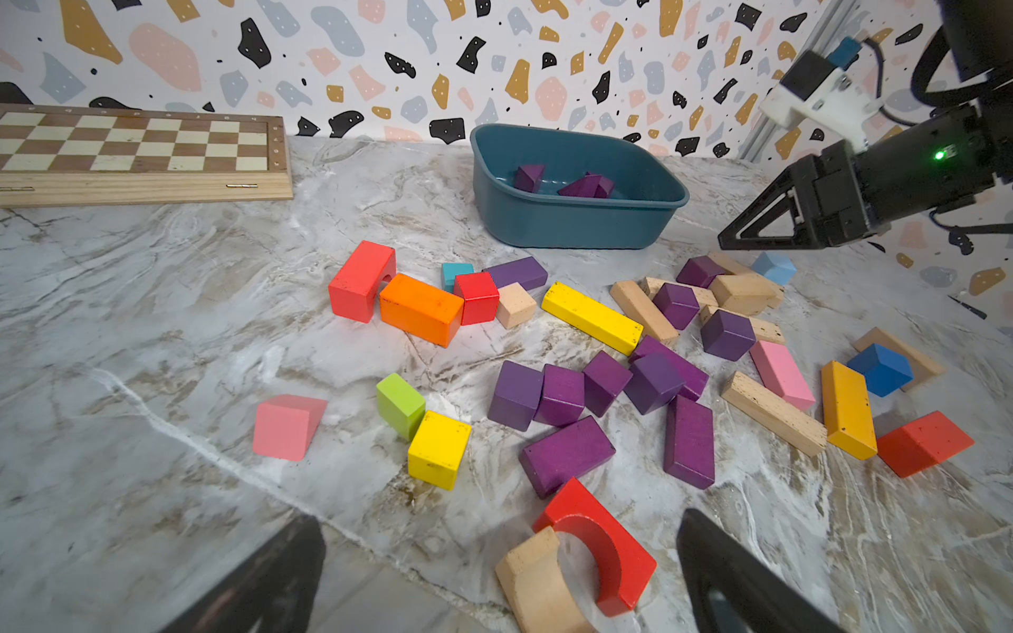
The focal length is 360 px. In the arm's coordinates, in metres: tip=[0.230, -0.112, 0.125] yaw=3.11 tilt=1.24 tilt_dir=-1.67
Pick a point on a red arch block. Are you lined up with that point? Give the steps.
Red arch block: pixel (575, 512)
Going straight down, the gripper lands at: (456, 604)
Offset right in the picture ~ 0.057 m
Offset up in the picture ~ 0.036 m
Picture right, in the arm's axes = (cos(yaw), sin(yaw)) = (cos(3.11), sin(3.11)) = (-1.000, 0.032)
Picture up, in the arm's axes = (-sin(yaw), cos(yaw)) = (-0.032, -1.000)
Move = offset right * picture right + offset up * picture up = 0.057 * (-1.000, 0.032) + 0.036 * (-0.032, -1.000) = (-0.058, -0.034) m
Target = tip + move = (0.230, -0.112) + (-0.058, -0.034) = (0.172, -0.146) m
Length of the move = sqrt((-0.058)**2 + (-0.034)**2) = 0.067 m
Lined up (within 0.02 m)? 0.067 >= 0.02, so no
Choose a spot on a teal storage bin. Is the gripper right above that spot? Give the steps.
Teal storage bin: pixel (536, 220)
Going straight down, the gripper lands at: (456, 604)
Offset right in the picture ~ 0.051 m
Offset up in the picture ~ 0.294 m
Picture right, in the arm's axes = (cos(yaw), sin(yaw)) = (cos(3.11), sin(3.11)) = (-1.000, 0.032)
Picture up, in the arm's axes = (-sin(yaw), cos(yaw)) = (-0.032, -1.000)
Move = offset right * picture right + offset up * picture up = 0.051 * (-1.000, 0.032) + 0.294 * (-0.032, -1.000) = (-0.060, -0.292) m
Target = tip + move = (0.230, -0.112) + (-0.060, -0.292) = (0.170, -0.404) m
Length of the move = sqrt((-0.060)**2 + (-0.292)**2) = 0.298 m
Lined up (within 0.02 m)? 0.298 >= 0.02, so no
